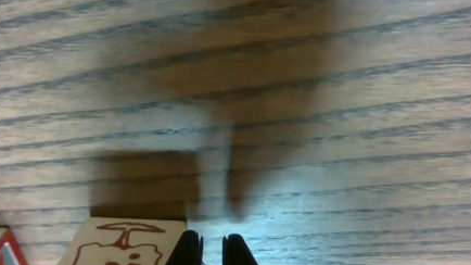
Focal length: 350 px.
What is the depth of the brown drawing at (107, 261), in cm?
9.6
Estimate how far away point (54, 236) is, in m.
0.112
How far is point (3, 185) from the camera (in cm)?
10.4
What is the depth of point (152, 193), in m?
0.101
